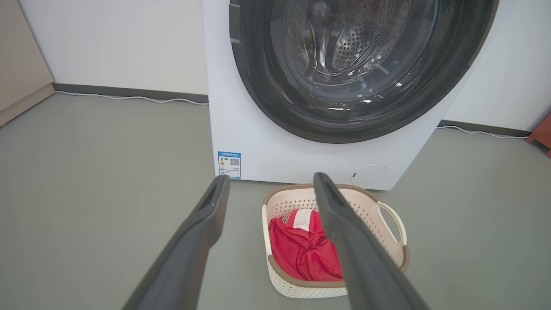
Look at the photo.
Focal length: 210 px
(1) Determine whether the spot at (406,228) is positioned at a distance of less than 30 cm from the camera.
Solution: no
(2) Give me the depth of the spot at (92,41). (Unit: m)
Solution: 0.857 m from the camera.
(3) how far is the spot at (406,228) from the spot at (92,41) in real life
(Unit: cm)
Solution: Somewhere around 136.6 cm.
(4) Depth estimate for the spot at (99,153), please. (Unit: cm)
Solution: 73.6 cm or so.
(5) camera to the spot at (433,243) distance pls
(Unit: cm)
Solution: Somewhere near 58.8 cm.
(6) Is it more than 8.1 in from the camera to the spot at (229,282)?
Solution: yes
